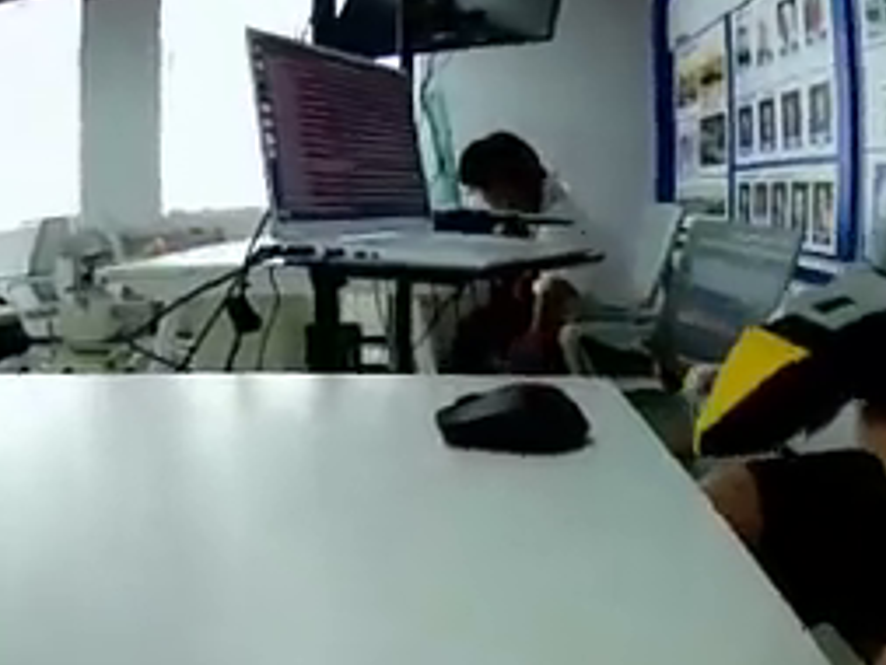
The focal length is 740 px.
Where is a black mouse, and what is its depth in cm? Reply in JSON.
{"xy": [530, 418], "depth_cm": 45.7}
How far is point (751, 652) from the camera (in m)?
0.237
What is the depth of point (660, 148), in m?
3.916
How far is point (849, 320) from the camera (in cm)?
18.9
